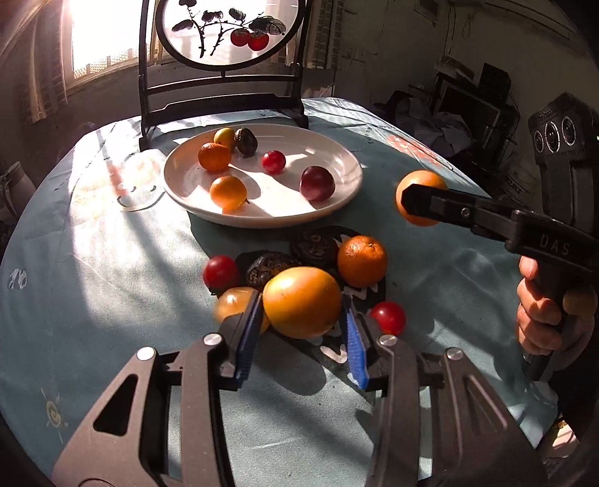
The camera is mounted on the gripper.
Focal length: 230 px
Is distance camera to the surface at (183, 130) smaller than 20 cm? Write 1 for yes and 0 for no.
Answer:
0
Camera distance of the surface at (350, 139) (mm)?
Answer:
It's 428 mm away.
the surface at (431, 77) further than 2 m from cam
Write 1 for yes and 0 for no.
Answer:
0
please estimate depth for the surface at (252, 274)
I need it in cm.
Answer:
17.0 cm or so.
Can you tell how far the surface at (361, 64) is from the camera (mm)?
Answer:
I'd say 1015 mm.
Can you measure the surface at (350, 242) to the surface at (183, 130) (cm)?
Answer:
Best guess: 41.7 cm.
